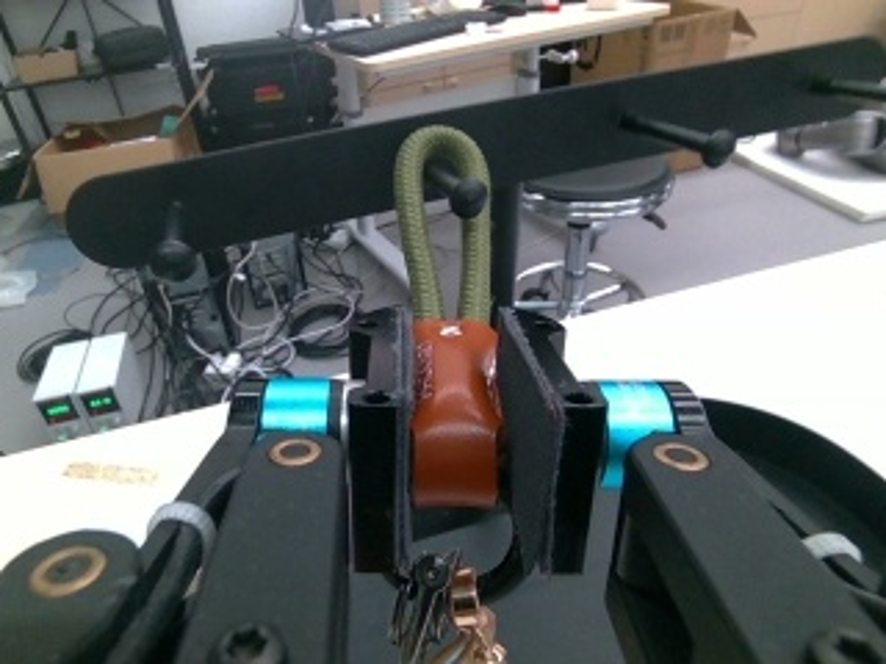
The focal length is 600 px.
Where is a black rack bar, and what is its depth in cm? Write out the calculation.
Position in the image: (582, 125)
Opposite edges: (67, 232), (880, 65)
Apparent span = √((880 - 67)² + (232 - 65)²) = 830 px
True span ≈ 24.7 cm
Depth = focal length × true span / apparent span = 600 × 24.7 / 830 = 17.9 cm
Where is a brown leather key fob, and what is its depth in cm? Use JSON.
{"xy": [458, 427], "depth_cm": 9.3}
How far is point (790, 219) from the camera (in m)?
1.848
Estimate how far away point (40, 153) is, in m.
2.169
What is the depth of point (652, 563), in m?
0.070
